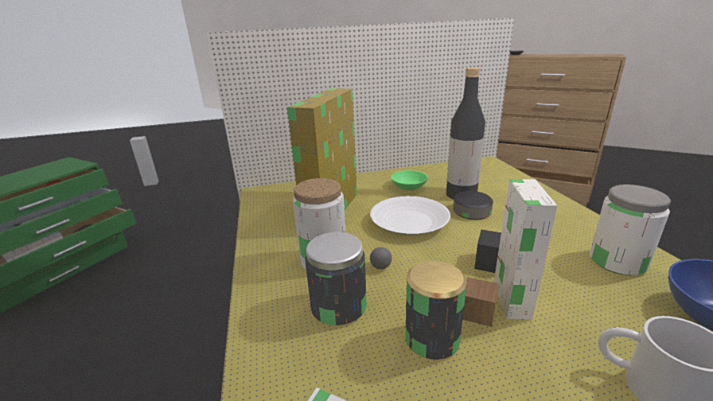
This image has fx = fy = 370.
measured distance the box at 524,247 to the plate at 410,215 (centimetres) = 36.1
depth excess of the can at 473,204 over the jar at 336,278 (centimetres) = 29.9
the surface at 187,208 camera range (centimetres) = 239.0
camera depth of the surface at 375,216 (centimetres) = 80.8
the surface at 93,277 observed depth (centimetres) = 176.2
the plate at 410,215 range from camera (centimetres) = 83.4
the box at 524,247 camera depth (centimetres) = 48.9
